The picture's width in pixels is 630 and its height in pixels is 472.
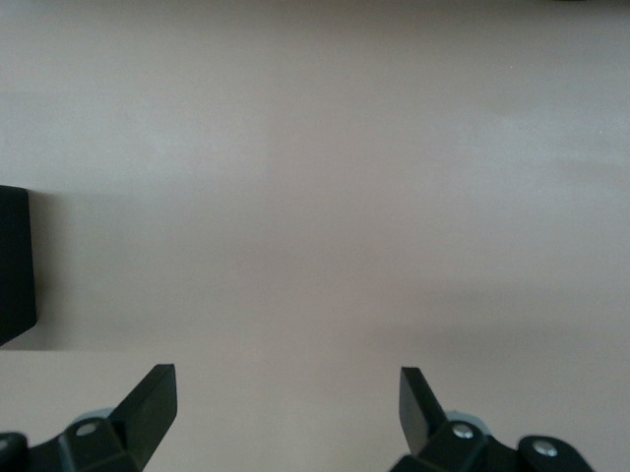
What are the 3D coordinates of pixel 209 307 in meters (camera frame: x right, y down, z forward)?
(-0.172, 0.111, 0.603)

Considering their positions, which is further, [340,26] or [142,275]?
[142,275]

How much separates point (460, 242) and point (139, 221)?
501 mm

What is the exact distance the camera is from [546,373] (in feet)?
2.022

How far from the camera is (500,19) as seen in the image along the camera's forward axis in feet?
1.841

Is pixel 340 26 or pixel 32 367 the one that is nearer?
pixel 340 26

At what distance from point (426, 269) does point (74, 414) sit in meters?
0.617

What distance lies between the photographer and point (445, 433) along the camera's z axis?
10.9 cm

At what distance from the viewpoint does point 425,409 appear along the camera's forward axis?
12.1 cm

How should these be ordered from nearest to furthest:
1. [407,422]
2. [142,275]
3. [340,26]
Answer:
[407,422] → [340,26] → [142,275]

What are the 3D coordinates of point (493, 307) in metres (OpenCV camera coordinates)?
(0.281, 0.112, 0.605)

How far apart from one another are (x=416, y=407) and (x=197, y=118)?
551mm

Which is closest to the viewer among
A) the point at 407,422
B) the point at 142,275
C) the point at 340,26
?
the point at 407,422

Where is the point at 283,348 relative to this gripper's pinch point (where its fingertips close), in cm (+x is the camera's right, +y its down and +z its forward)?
(-4.3, 11.9, 44.7)

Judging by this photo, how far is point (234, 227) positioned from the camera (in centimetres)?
59.1

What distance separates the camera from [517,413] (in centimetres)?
62.3

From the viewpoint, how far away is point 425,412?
0.394 ft

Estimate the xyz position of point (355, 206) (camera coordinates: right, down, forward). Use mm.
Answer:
(59, -47, 589)

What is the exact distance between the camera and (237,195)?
586mm

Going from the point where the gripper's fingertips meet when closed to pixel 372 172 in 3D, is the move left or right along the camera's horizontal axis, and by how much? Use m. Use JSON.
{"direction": "right", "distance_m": 0.095}

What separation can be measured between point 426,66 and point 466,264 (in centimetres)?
30.9

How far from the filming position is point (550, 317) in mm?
607

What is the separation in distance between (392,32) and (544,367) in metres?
0.581

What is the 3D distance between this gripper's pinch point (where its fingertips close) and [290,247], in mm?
434

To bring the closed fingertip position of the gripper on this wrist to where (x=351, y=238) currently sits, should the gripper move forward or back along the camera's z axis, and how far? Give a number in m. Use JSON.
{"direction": "forward", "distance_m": 0.430}

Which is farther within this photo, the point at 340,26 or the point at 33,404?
the point at 33,404

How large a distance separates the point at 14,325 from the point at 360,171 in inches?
21.84
